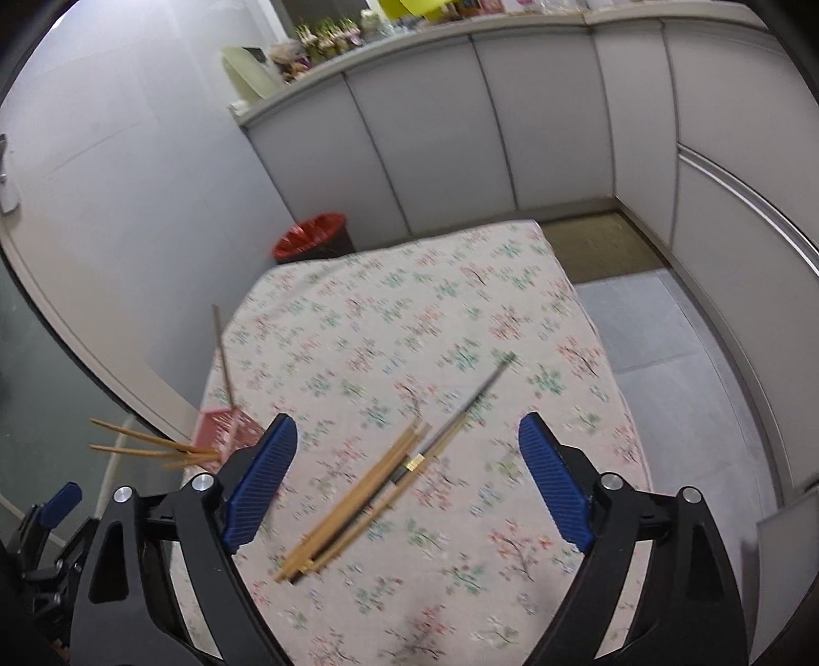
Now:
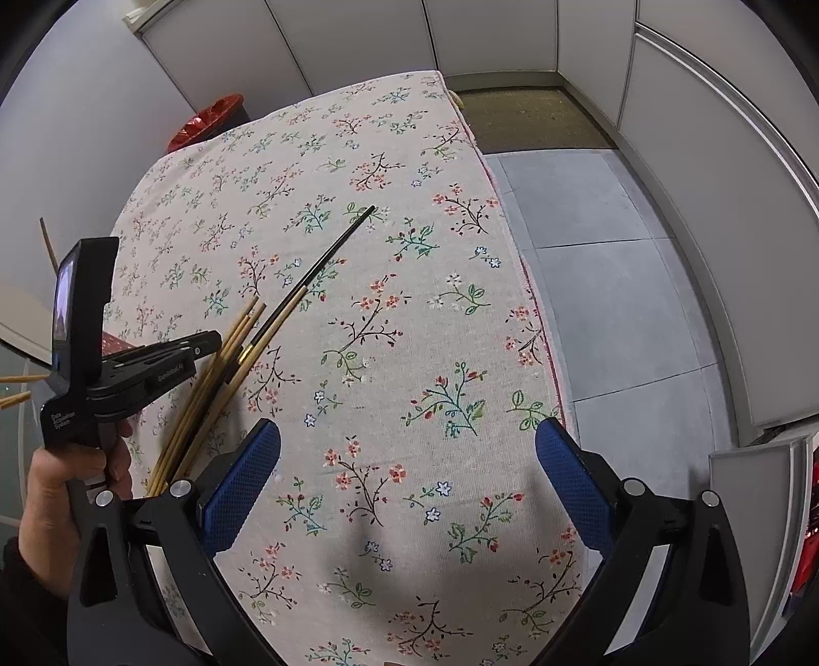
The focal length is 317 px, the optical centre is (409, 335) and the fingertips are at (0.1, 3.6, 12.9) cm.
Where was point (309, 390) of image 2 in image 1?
[476, 490]
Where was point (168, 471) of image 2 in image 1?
[315, 551]
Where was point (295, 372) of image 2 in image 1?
[462, 477]
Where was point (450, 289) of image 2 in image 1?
[576, 417]
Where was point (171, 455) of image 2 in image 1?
[321, 538]
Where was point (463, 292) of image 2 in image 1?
[585, 418]
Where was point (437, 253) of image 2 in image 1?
[565, 392]
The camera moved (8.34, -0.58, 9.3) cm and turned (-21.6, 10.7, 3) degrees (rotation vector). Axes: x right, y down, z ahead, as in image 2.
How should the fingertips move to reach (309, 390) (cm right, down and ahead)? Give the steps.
In image 1: (476, 490)
Lens distortion: too large to triangulate
Estimated depth ≈ 21.4 cm
Right of the camera ≈ -7.1 cm
Down from the camera ≈ 3.9 cm
From the fingertips = (right, down, depth) − fingertips = (-7.1, 3.9, 21.4) − (0.1, 3.6, 12.9) = (-7.2, 0.3, 8.5) cm
Would the fingertips close on that exact spot? no
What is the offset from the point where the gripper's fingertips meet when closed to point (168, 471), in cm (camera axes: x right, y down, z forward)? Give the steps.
In image 1: (315, 551)
Lens distortion: too large to triangulate
Estimated depth ≈ 21.0 cm
Right of the camera ≈ -22.6 cm
Down from the camera ≈ 12.7 cm
From the fingertips = (right, down, depth) − fingertips = (-22.6, 12.7, 21.0) − (0.1, 3.6, 12.9) = (-22.7, 9.1, 8.1) cm
Would the fingertips close on that exact spot? no
